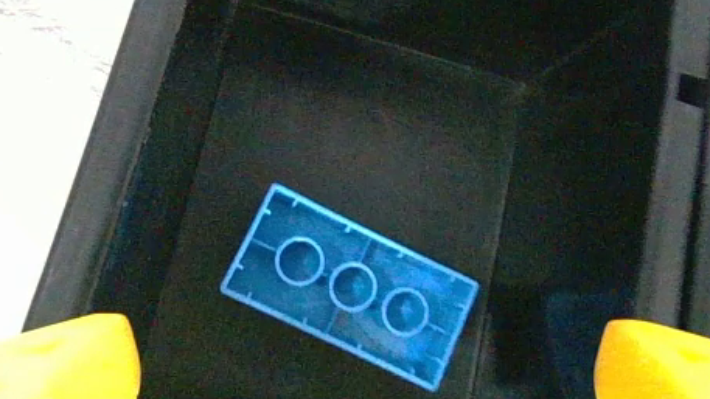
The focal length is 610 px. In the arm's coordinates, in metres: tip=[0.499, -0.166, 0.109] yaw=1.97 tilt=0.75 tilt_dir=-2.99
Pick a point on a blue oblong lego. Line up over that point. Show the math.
Blue oblong lego: at (313, 269)
Spot straight below the gripper: (309, 323)
Offset right in the image ≈ 0.001 m
Offset up in the image ≈ 0.015 m
Image right, in the arm's axes = (cos(yaw), sin(yaw)) = (cos(1.97), sin(1.97)) = (-0.389, 0.921)
Image up, in the arm's axes = (-sin(yaw), cos(yaw)) = (-0.921, -0.389)
Move = offset right · image right + offset up · image up = 0.001 · (-0.389, 0.921) + 0.015 · (-0.921, -0.389) = (-0.014, -0.005) m
Target = tip + move = (0.499, -0.166) + (-0.014, -0.005) = (0.485, -0.171) m
Distance to move = √((-0.014)² + (-0.005)²) = 0.015 m
Lined up before moving (within 0.02 m)? 0.015 < 0.02, so yes
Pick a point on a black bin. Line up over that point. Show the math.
Black bin: at (465, 62)
Spot straight below the gripper: (309, 323)
Offset right in the image ≈ 0.052 m
Offset up in the image ≈ 0.084 m
Image right, in the arm's axes = (cos(yaw), sin(yaw)) = (cos(1.97), sin(1.97)) = (-0.389, 0.921)
Image up, in the arm's axes = (-sin(yaw), cos(yaw)) = (-0.921, -0.389)
Move = offset right · image right + offset up · image up = 0.052 · (-0.389, 0.921) + 0.084 · (-0.921, -0.389) = (-0.098, 0.015) m
Target = tip + move = (0.499, -0.166) + (-0.098, 0.015) = (0.401, -0.151) m
Distance to move = √((-0.098)² + 0.015²) = 0.099 m
Lined up before moving (within 0.02 m)? 0.099 ≥ 0.02, so no
